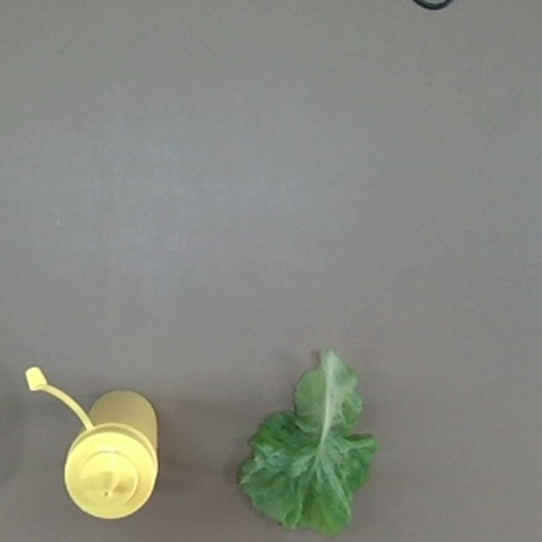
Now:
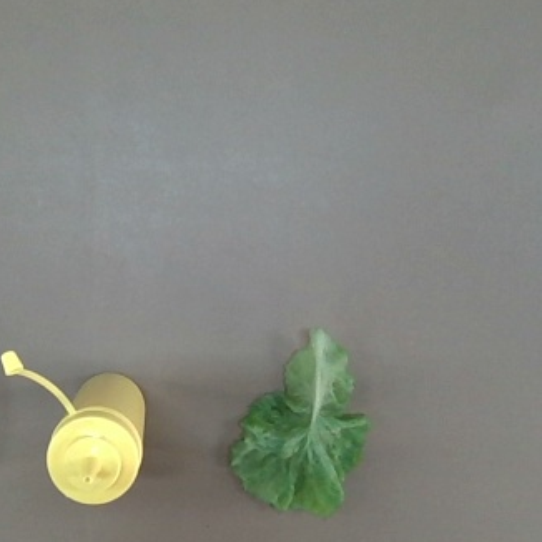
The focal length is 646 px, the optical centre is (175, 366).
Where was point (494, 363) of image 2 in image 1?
[500, 386]
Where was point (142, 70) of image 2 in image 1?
[161, 96]
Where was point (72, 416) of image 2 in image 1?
[90, 431]
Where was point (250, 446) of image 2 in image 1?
[259, 464]
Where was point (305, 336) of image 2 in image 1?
[315, 357]
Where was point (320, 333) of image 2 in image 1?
[330, 354]
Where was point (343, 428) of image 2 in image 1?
[351, 448]
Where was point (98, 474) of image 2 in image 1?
[116, 489]
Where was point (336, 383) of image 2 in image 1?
[345, 404]
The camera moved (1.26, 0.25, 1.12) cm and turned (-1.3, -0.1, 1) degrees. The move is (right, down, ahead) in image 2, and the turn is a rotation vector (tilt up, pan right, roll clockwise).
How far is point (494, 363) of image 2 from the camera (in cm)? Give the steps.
In image 1: (500, 386)
Lens distortion: small
Corrected for the turn = (500, 386) rotated by (1.3, 0.1, -1) degrees = (501, 366)
Shift in x = 501 - 494 = 7 px, too small to triangulate
Depth by eye ≈ 57.6 cm
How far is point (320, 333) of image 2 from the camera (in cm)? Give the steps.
In image 1: (330, 354)
Lens distortion: small
Corrected for the turn = (330, 354) rotated by (1.3, 0.1, -1) degrees = (331, 337)
Shift in x = 331 - 320 = 11 px
Pixels from centre = 331 - 175 = 156 px
Depth = (focal length * move right - pixels from centre * move ahead) / shift = (646 * 1.26 - 156 * 1.12) / 11 = (813.96 - 174.72) / 11 = 639.24 / 11 = 58.1 cm
